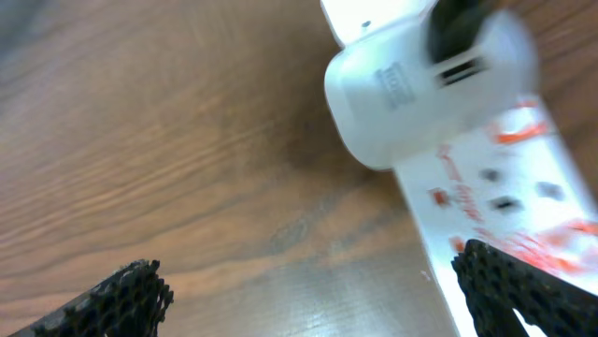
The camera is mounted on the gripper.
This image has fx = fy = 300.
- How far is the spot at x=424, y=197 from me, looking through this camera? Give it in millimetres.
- 137 mm, roughly.
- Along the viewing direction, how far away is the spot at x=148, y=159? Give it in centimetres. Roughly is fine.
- The depth is 21 cm.
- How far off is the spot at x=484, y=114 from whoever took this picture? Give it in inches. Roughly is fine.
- Roughly 4 in from the viewpoint.
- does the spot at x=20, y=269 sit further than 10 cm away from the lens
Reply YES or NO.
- YES
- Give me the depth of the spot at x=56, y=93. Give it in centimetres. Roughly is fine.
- I'd estimate 24 cm.
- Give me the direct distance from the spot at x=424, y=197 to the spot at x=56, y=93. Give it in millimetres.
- 278 mm
